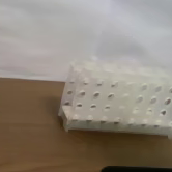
From the viewpoint of this shot, is the spot at (x=100, y=4) under 1 m away? Format: JSON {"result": true}
Determine the distance from the spot at (x=100, y=4) to the spot at (x=151, y=62). Give it in metres. Format: JSON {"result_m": 0.17}
What distance is the spot at (x=151, y=62) from the camera at? Give it in metres. Format: JSON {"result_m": 0.73}
Distance from camera: which is greater, the spot at (x=5, y=107) or the spot at (x=104, y=29)? Format: JSON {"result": "spot at (x=104, y=29)"}
What's the z-distance of the spot at (x=28, y=96) from the camera? Give it in metres. Format: JSON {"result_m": 0.58}
What's the camera depth reading for the spot at (x=127, y=139)? Give it in metres. Format: JSON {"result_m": 0.53}
The spot at (x=147, y=127) — depth? Give it in metres. Format: JSON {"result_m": 0.55}
